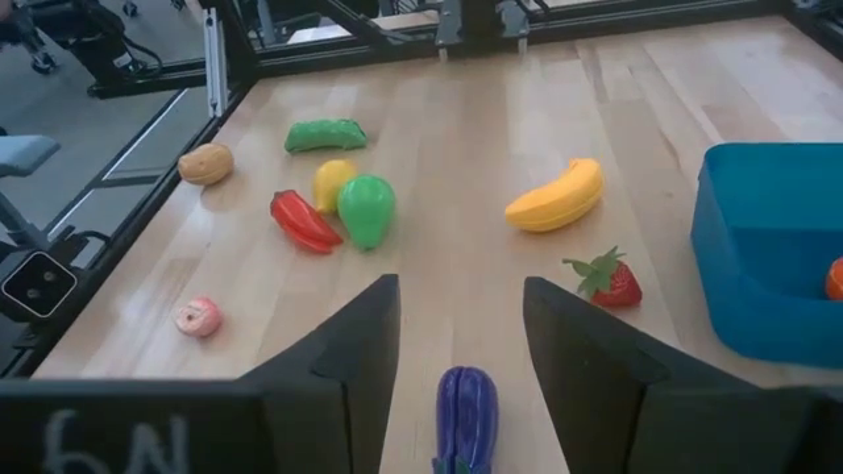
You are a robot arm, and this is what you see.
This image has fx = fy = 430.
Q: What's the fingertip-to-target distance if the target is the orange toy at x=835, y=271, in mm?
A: 268 millimeters
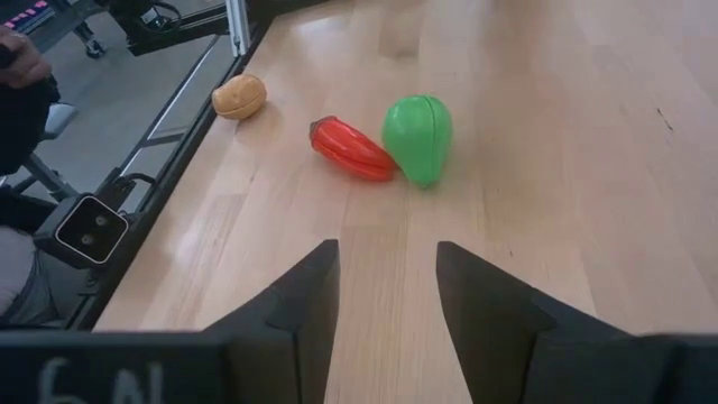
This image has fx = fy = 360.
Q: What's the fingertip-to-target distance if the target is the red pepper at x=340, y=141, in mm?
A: 185 millimeters
